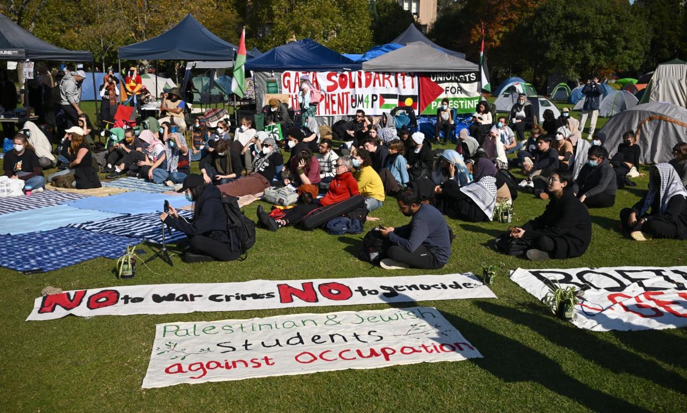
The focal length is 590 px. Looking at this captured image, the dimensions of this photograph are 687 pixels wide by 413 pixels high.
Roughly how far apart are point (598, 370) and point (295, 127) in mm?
10095

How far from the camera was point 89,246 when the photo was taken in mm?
8648

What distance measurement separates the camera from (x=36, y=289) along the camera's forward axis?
702 centimetres

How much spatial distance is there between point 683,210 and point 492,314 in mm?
4769

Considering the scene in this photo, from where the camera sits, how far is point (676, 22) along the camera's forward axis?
161 ft

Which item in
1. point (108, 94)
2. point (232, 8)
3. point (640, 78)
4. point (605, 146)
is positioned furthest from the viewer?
point (232, 8)

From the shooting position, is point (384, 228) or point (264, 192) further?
point (264, 192)

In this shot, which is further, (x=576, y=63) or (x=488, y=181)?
(x=576, y=63)

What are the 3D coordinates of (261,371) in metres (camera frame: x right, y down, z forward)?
(-0.71, 1.44, 5.18)

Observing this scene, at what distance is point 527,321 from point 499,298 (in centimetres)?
65

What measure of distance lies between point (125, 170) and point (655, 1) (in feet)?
165

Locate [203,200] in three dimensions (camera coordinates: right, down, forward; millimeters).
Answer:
(-1800, -75, 7625)

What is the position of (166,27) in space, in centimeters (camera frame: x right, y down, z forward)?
(-1025, -1038, 3447)

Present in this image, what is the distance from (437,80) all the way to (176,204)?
11.7m

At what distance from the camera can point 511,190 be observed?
11336 mm

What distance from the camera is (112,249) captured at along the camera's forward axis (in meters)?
8.43

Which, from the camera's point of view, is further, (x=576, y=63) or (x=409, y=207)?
(x=576, y=63)

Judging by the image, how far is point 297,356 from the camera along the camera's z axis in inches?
215

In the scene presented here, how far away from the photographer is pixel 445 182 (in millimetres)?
10695

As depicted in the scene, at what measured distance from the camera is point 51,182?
12906mm

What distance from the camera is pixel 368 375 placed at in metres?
5.18

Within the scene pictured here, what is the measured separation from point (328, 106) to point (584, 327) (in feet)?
47.0

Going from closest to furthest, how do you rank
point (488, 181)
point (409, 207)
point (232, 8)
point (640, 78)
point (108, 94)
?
1. point (409, 207)
2. point (488, 181)
3. point (108, 94)
4. point (640, 78)
5. point (232, 8)
